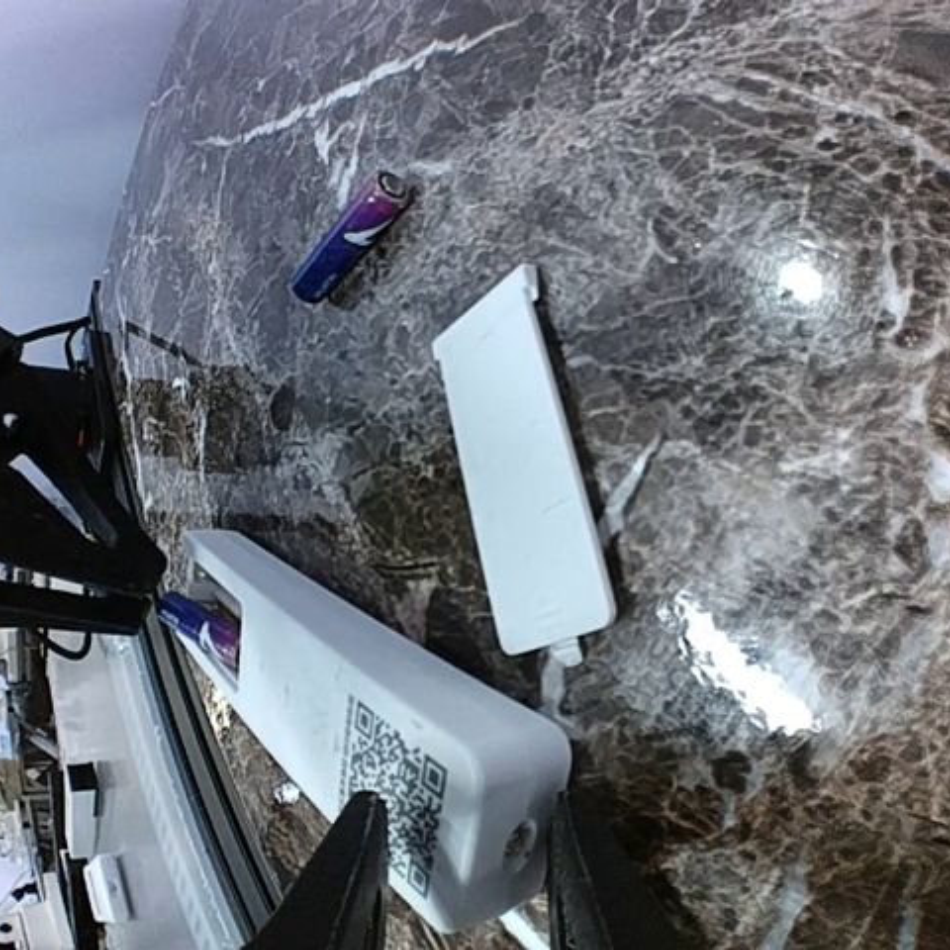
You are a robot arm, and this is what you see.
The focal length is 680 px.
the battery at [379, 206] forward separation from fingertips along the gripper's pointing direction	92 millimeters
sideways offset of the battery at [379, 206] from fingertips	21 millimeters to the left
